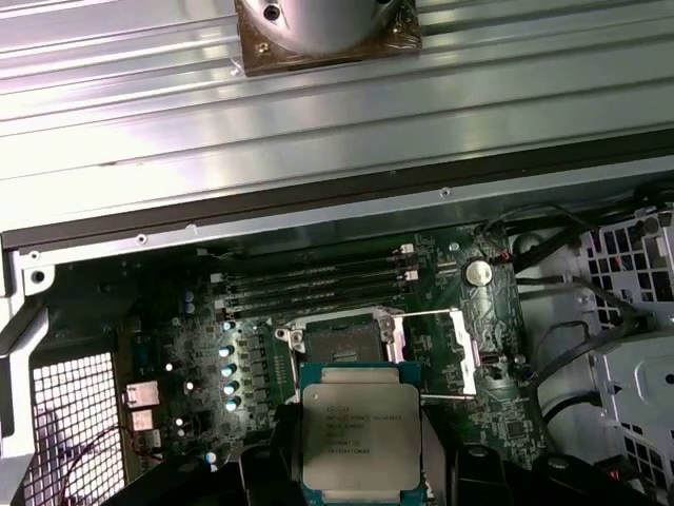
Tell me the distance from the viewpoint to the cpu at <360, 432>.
Close to 0.146 m.
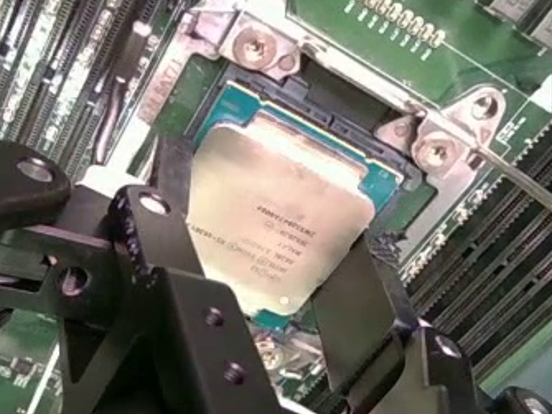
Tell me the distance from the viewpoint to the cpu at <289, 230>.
Close to 0.151 m.
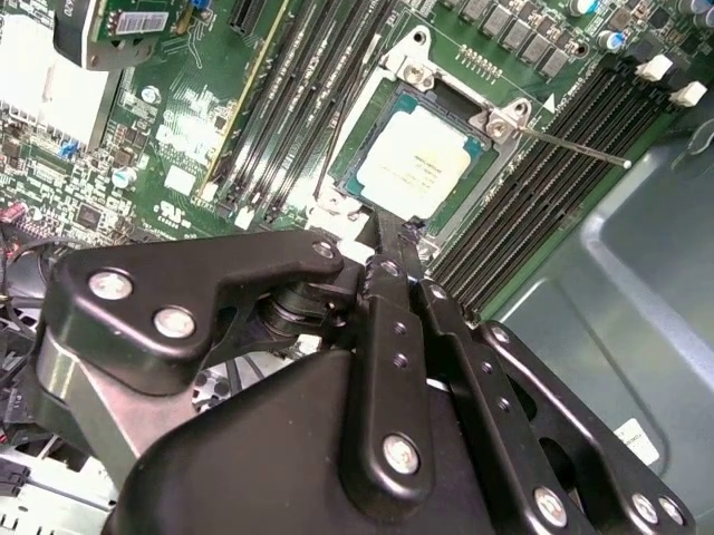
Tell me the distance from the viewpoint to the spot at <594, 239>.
Close to 0.217 m.
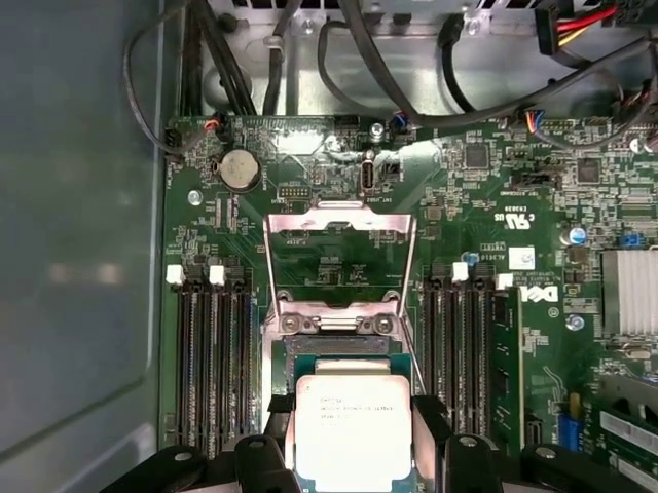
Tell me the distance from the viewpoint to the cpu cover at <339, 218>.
Close to 0.160 m.
